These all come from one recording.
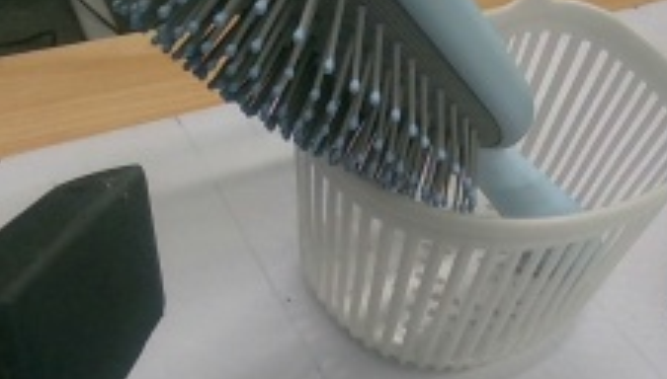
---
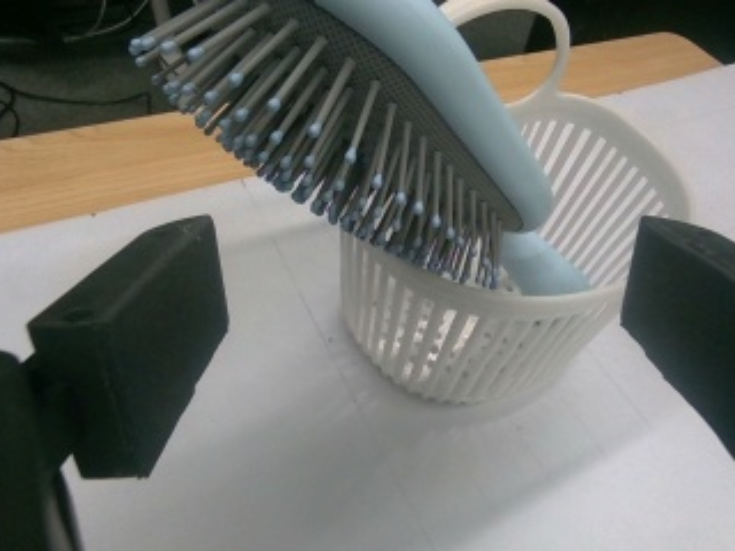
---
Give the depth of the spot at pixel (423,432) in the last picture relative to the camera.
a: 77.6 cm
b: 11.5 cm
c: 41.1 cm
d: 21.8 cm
d: 21.8 cm

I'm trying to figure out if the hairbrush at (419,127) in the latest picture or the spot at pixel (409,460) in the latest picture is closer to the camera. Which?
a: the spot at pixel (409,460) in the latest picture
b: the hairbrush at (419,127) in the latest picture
b: the hairbrush at (419,127) in the latest picture

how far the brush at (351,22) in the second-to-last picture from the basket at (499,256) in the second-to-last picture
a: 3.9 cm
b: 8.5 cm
b: 8.5 cm

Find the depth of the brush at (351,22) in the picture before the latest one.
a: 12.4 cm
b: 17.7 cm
a: 12.4 cm

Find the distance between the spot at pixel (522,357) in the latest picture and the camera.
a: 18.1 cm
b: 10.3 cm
a: 18.1 cm

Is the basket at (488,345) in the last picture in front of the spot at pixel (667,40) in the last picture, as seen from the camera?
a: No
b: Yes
b: Yes

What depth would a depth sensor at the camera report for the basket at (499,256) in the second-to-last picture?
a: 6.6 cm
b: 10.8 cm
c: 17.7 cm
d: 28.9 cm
c: 17.7 cm

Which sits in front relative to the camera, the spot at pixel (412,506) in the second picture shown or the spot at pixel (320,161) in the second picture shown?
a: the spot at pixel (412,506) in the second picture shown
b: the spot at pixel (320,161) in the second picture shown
b: the spot at pixel (320,161) in the second picture shown

